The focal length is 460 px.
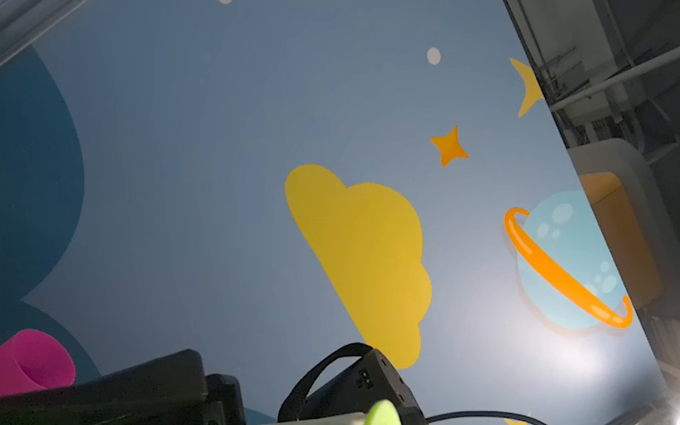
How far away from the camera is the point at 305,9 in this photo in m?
0.735

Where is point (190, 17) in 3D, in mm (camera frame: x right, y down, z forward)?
(-201, -240, 731)

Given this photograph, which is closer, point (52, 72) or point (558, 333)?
point (52, 72)

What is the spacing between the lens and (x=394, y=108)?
2.449ft

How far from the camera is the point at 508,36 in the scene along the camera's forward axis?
74.8cm

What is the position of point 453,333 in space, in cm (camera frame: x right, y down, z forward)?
(20.3, 20.4, 77.4)

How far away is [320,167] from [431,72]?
21.7 centimetres

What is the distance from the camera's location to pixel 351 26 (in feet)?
2.421

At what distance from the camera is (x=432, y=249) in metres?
0.764

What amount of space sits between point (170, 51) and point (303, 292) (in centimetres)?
37.3

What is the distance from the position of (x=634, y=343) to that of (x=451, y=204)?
447 millimetres

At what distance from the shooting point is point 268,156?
2.448 feet

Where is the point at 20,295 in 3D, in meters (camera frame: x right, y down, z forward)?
(-0.488, 0.127, 0.748)

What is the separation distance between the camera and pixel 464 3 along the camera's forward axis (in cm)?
74.2

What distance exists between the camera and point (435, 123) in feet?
2.463

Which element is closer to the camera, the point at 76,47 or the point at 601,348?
the point at 76,47

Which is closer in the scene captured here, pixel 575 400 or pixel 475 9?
pixel 475 9

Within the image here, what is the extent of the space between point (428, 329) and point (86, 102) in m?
0.607

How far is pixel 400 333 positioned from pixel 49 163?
0.581m

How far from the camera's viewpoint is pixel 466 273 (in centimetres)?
76.8

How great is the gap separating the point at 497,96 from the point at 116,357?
730mm
